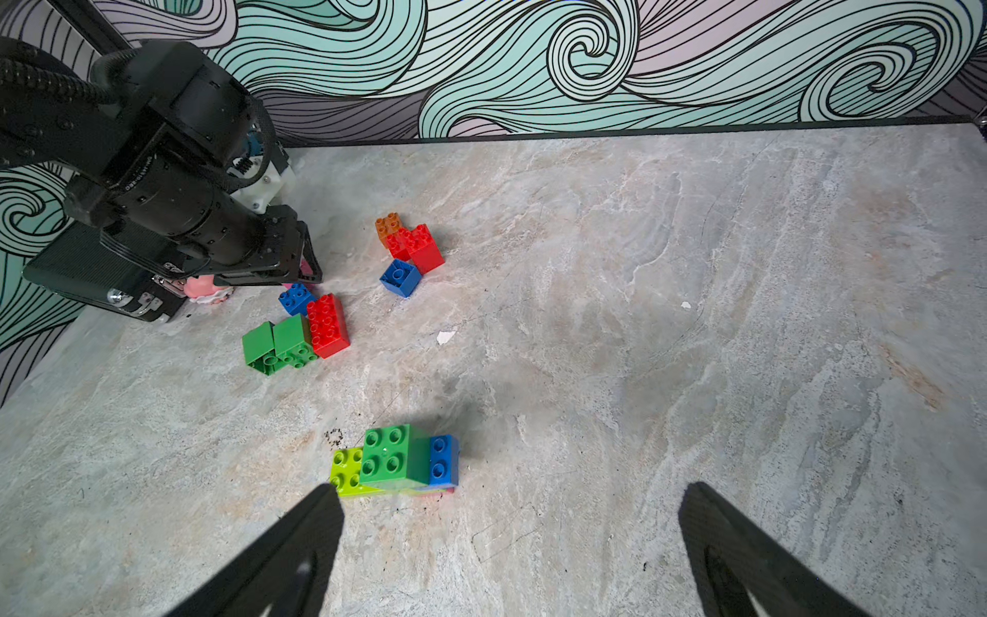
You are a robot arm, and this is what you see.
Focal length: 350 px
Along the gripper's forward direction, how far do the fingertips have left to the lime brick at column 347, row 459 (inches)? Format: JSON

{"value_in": 4.9}

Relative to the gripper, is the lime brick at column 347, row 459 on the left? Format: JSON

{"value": true}

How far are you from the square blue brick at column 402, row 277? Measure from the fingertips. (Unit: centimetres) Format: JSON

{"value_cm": 33.0}

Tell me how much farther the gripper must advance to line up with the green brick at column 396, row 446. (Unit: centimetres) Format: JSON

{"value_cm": 10.3}

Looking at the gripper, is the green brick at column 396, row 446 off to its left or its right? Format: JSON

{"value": "left"}

